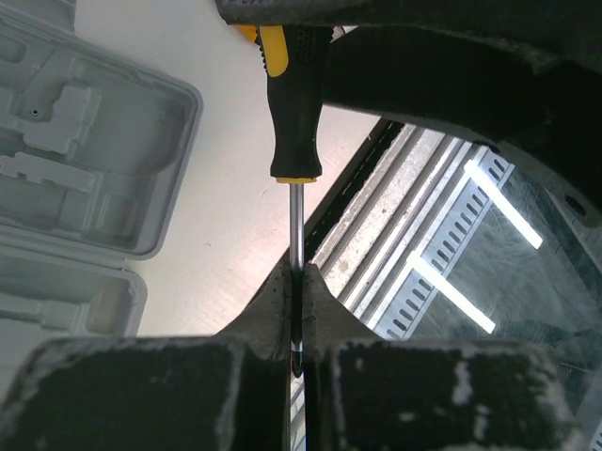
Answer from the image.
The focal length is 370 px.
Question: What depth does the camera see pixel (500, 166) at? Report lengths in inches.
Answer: roughly 14.5 inches

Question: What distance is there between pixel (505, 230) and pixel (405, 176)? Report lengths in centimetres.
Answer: roughly 13.6 centimetres

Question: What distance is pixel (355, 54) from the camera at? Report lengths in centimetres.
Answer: roughly 13.5 centimetres

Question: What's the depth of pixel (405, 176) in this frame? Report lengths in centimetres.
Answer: roughly 33.2 centimetres

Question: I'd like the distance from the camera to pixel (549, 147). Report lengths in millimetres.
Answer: roughly 104 millimetres

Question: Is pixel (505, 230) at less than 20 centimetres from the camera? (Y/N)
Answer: N

